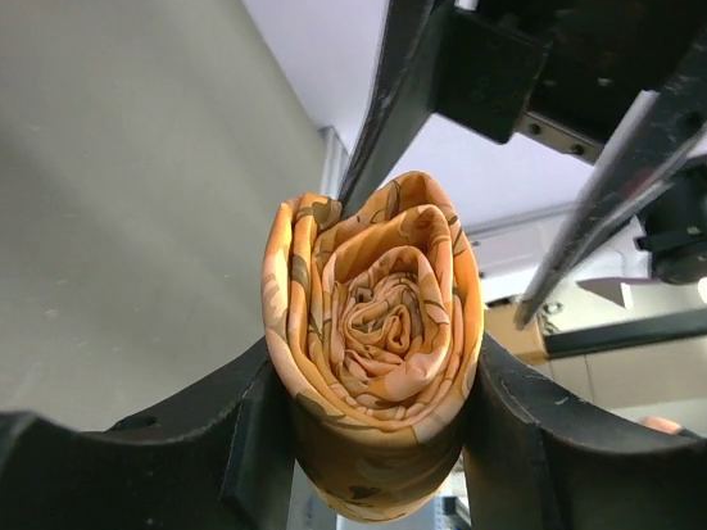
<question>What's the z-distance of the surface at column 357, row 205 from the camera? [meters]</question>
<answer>0.174 m.</answer>
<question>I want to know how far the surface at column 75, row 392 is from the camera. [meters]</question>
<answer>0.281 m.</answer>
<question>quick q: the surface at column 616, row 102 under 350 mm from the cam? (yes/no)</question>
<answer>Yes.</answer>
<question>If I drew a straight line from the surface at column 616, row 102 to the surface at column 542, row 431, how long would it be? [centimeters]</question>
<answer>15.1 cm.</answer>
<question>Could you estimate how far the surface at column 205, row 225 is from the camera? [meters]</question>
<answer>0.424 m.</answer>
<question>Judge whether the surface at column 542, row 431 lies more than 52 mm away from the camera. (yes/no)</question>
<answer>Yes.</answer>
